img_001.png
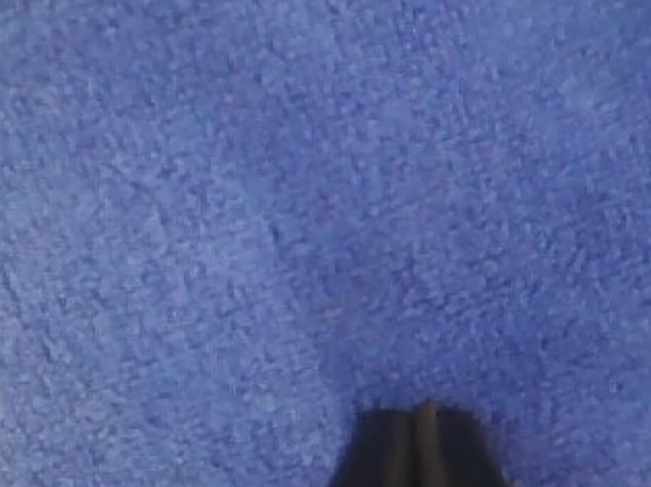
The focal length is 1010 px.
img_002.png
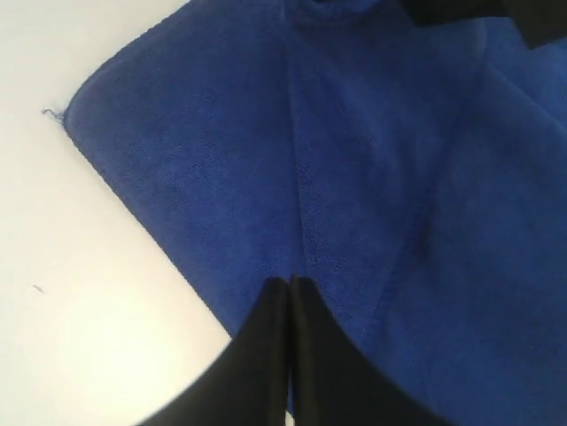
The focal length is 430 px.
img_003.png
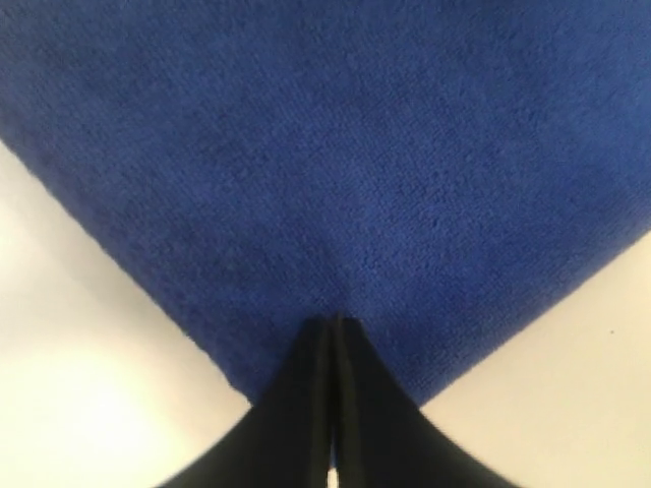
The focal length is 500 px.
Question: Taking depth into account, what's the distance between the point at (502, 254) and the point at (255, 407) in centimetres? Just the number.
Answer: 7.9

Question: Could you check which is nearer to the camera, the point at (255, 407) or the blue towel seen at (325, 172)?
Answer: point at (255, 407)

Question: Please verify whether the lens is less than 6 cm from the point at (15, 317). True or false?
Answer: false

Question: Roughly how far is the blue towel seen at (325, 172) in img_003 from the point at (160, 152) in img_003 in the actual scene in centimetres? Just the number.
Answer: 3.7

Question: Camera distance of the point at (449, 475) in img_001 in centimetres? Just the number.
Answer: 9.8

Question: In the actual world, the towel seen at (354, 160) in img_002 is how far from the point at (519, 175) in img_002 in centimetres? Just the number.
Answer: 9.0

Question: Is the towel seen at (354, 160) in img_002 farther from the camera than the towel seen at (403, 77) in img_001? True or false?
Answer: true

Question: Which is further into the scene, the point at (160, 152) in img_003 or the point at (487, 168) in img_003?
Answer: point at (487, 168) in img_003

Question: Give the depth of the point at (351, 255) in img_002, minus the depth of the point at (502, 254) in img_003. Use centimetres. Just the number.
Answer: 10.4

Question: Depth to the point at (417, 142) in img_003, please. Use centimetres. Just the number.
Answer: 12.2

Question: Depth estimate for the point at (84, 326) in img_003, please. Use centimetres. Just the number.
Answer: 11.3

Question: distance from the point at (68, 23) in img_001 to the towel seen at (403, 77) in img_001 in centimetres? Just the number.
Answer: 3.5

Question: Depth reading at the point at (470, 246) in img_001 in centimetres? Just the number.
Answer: 11.0

